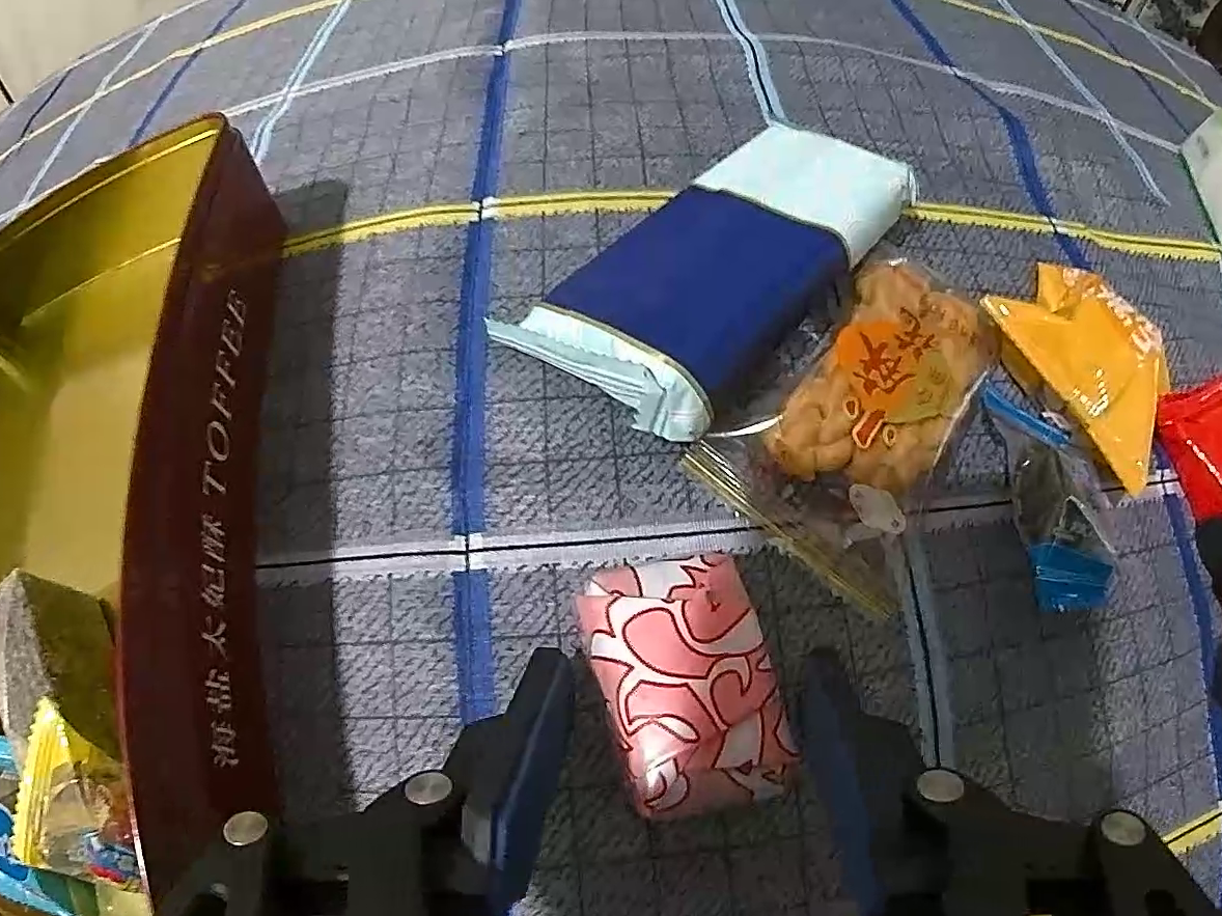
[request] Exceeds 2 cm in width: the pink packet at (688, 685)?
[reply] yes
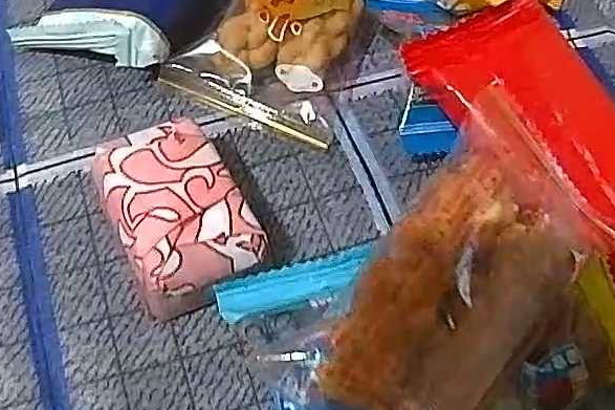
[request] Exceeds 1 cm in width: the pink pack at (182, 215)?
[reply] yes
